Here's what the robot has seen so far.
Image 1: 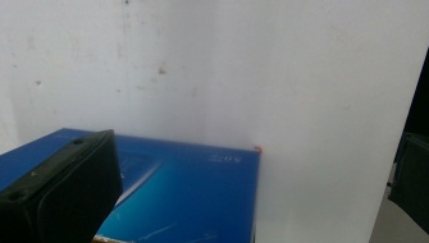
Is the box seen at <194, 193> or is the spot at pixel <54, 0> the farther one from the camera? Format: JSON {"value": "spot at pixel <54, 0>"}
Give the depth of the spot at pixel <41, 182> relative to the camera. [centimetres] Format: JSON {"value_cm": 6.3}
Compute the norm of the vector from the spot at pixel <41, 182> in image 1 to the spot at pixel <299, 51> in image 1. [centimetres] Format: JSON {"value_cm": 25.5}
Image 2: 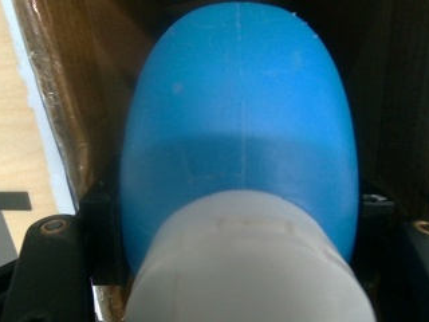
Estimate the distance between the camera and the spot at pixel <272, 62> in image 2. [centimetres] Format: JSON {"value_cm": 7.4}
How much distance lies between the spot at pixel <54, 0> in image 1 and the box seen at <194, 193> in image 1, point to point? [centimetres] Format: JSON {"value_cm": 25.1}
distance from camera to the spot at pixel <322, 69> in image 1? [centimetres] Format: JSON {"value_cm": 27.3}
